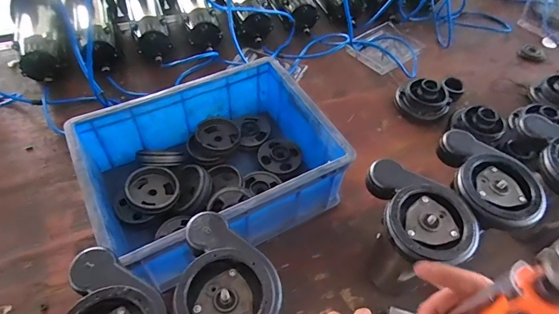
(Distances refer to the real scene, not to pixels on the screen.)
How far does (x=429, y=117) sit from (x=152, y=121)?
593mm

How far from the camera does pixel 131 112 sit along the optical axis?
68.7cm

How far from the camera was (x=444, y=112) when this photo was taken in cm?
85.3

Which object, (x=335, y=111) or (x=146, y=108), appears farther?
(x=335, y=111)

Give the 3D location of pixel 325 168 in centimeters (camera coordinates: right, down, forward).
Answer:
(7.3, 1.8, 60.7)

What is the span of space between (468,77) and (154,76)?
81.4 cm

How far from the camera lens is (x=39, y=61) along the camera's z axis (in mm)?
892

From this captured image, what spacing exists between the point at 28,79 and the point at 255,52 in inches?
22.37

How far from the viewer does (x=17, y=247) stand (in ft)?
2.229

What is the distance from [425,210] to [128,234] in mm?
481

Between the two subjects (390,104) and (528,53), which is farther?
(528,53)

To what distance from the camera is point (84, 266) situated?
1.465ft

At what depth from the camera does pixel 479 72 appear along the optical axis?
98.2 cm

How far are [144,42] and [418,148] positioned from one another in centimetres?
69.5

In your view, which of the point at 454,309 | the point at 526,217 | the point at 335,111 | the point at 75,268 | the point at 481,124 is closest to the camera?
the point at 454,309

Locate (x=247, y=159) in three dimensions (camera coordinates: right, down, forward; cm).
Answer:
(-6.6, 0.4, 77.6)

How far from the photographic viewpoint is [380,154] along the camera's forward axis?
0.831m

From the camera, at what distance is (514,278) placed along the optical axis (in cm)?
23.5

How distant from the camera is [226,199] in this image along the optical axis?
65.2 centimetres

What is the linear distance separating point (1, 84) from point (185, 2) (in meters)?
0.504

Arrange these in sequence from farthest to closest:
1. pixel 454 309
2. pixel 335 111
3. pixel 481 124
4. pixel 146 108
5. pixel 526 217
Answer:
pixel 335 111
pixel 481 124
pixel 146 108
pixel 526 217
pixel 454 309

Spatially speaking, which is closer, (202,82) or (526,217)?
(526,217)

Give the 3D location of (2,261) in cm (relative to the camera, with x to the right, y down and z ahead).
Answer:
(-47.8, 18.0, 65.6)
